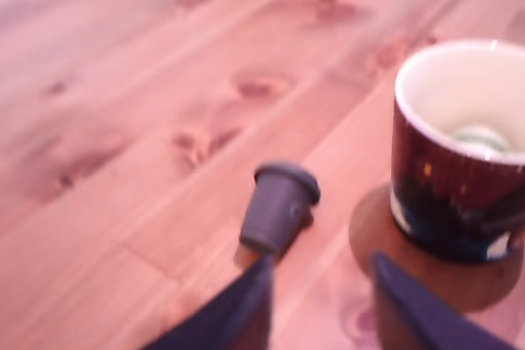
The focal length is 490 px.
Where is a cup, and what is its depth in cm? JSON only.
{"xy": [488, 157], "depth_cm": 18.2}
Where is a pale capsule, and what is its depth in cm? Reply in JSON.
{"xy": [479, 136], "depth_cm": 24.9}
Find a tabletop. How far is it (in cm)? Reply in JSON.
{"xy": [112, 111], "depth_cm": 32.6}
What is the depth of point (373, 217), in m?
0.26
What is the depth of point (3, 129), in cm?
31.4
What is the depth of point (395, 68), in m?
0.36
